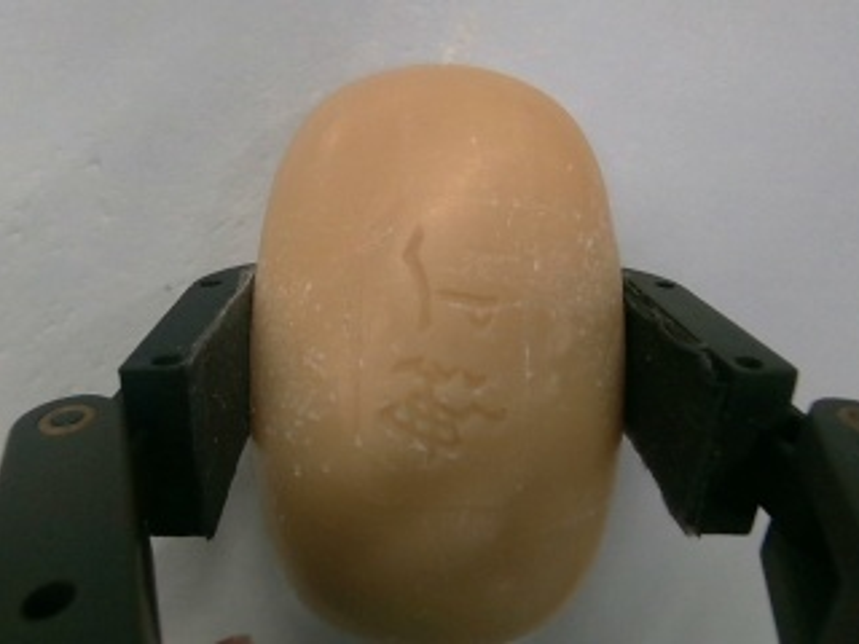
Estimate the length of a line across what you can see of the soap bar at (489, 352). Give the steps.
Physical size ≈ 5.4 cm
Edge pixels: (253, 352), (621, 352)
Size in the image = 621 − 253 = 368 px
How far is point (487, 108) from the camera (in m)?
0.083
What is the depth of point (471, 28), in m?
0.115
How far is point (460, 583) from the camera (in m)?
0.077
